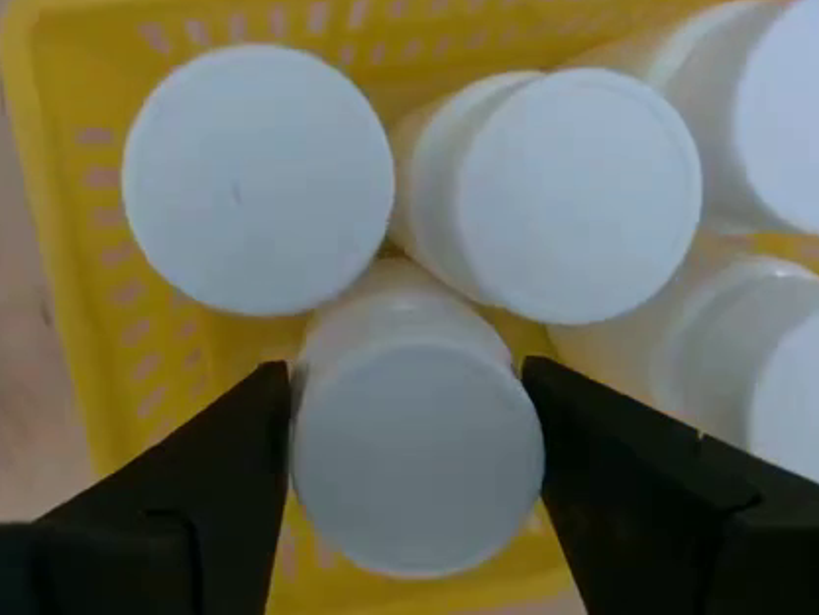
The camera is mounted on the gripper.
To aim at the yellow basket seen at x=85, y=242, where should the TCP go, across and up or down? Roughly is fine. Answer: 5 centimetres to the left / 2 centimetres up
